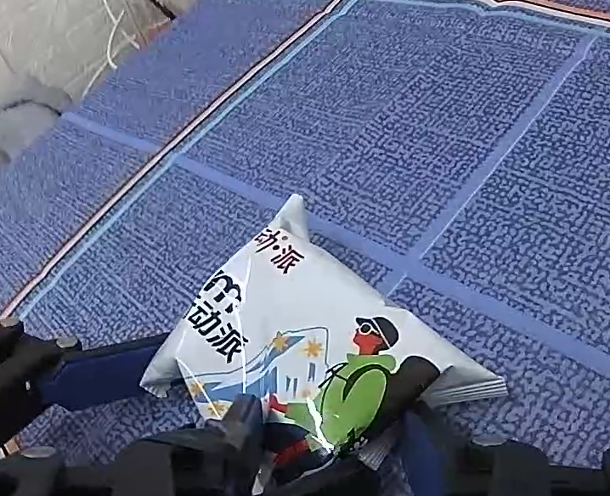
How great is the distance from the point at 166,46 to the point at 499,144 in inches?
10.59

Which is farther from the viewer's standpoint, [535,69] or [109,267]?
[109,267]

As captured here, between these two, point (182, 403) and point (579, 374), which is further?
point (182, 403)

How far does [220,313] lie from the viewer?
7.18 inches

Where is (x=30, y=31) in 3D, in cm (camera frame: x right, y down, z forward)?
(-44.0, -34.3, 90.1)

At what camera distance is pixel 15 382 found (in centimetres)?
16.6

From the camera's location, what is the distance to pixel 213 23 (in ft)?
1.351

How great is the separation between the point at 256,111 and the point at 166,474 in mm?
251

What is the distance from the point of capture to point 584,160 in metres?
0.211

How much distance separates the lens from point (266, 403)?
0.527 ft

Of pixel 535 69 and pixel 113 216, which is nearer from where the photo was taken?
pixel 535 69

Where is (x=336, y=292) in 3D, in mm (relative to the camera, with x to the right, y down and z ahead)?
(9, 12, 171)

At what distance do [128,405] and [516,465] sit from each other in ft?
0.541

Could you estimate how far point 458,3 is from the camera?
31.2cm

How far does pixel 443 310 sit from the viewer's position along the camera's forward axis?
0.639 ft

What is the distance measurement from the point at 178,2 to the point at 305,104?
45.6 cm

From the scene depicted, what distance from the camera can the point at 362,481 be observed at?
0.138 metres

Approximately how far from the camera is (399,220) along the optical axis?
0.747ft

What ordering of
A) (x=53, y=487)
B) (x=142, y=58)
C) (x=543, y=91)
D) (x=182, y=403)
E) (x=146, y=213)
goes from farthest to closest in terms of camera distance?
1. (x=142, y=58)
2. (x=146, y=213)
3. (x=543, y=91)
4. (x=182, y=403)
5. (x=53, y=487)

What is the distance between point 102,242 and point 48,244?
0.042 meters

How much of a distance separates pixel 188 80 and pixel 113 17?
2.360ft

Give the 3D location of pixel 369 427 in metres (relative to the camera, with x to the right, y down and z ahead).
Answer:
(0.016, 0.044, 0.149)

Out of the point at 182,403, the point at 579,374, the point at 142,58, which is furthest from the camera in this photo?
the point at 142,58
